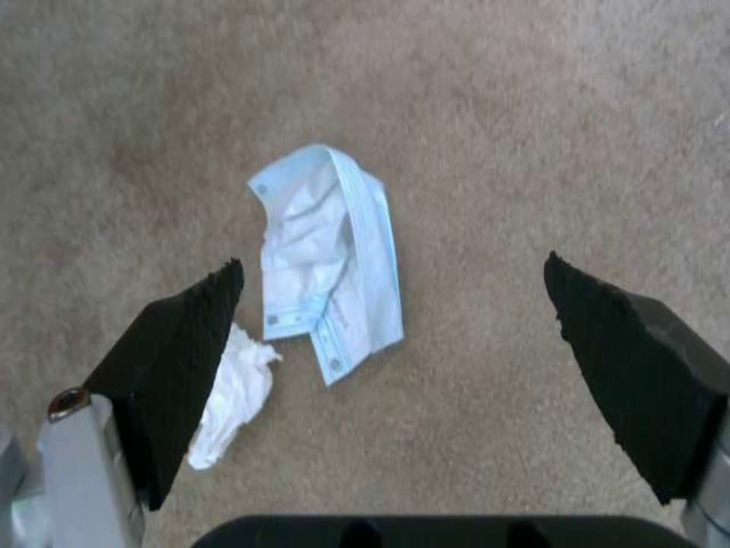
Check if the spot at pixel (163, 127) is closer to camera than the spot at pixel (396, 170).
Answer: No
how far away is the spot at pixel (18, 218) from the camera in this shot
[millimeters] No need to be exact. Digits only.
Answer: 311
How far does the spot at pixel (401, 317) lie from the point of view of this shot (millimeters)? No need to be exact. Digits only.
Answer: 223
